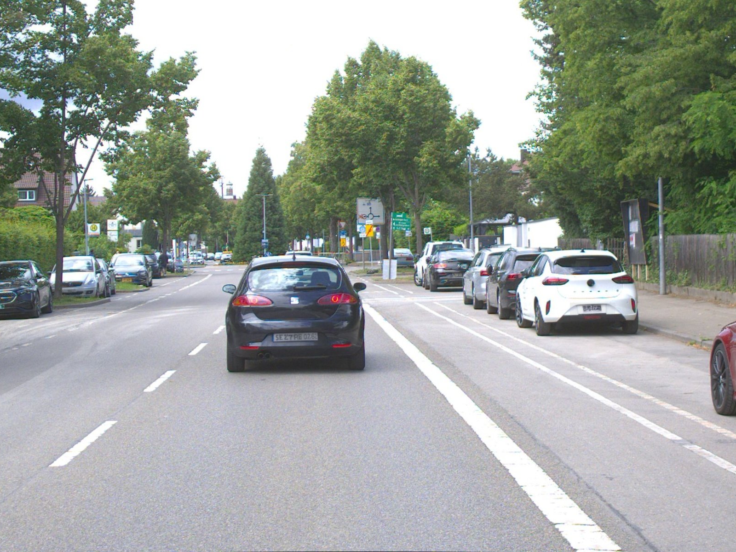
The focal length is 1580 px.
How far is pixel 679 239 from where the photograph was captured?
38.4 meters

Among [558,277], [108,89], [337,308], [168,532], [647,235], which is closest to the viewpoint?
[168,532]

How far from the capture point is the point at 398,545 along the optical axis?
8208mm

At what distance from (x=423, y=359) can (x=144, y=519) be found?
12.8 metres

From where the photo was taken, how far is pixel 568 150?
4852 centimetres

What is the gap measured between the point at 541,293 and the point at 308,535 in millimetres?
20023

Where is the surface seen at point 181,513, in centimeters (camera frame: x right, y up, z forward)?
(-111, -140, 933)

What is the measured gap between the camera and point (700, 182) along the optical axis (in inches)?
1414

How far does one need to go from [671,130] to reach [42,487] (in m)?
26.1

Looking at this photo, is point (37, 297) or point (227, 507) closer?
point (227, 507)

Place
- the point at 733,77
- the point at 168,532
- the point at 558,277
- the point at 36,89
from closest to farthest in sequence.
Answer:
the point at 168,532 < the point at 558,277 < the point at 733,77 < the point at 36,89

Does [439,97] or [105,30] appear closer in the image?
[105,30]

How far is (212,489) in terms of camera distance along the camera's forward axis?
10.2 metres

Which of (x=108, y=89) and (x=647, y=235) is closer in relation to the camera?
(x=647, y=235)

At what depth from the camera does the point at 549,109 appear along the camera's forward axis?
50172 millimetres

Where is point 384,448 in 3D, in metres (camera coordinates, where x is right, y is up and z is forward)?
(0.13, -1.33, 12.31)

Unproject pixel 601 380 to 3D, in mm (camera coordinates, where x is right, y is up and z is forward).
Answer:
(2702, -1201, 18253)

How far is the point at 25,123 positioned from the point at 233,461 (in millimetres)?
36972

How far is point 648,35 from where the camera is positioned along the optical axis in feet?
126

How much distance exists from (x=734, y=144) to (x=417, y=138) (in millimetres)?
32145

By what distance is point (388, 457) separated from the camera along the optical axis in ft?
38.5

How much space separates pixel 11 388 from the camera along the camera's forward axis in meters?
18.2

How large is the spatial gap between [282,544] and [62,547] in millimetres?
1171
